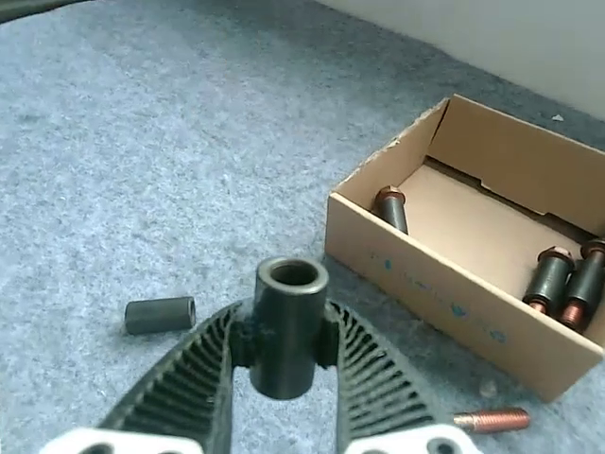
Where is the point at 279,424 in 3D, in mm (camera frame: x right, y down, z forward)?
(-16, 94, 205)

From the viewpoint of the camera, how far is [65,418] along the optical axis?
0.204 meters

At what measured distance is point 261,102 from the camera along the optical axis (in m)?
0.406

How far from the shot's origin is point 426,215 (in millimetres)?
305

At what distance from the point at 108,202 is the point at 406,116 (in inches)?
10.38

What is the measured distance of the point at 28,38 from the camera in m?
0.490

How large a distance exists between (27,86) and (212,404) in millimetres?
452

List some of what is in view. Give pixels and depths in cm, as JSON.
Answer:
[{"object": "spare sleeve", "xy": [158, 314], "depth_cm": 22.9}]

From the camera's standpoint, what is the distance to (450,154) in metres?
0.332

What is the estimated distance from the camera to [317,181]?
1.082 ft

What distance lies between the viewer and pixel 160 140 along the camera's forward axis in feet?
1.178

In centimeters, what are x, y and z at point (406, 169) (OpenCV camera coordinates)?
(7.0, -4.3, 32.2)

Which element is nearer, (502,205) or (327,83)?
(502,205)

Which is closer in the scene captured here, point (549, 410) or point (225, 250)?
point (549, 410)

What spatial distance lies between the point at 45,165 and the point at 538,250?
14.38 inches

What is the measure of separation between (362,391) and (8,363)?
0.713 ft

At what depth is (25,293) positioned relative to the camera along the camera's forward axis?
25.1 cm

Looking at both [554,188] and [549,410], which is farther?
[554,188]
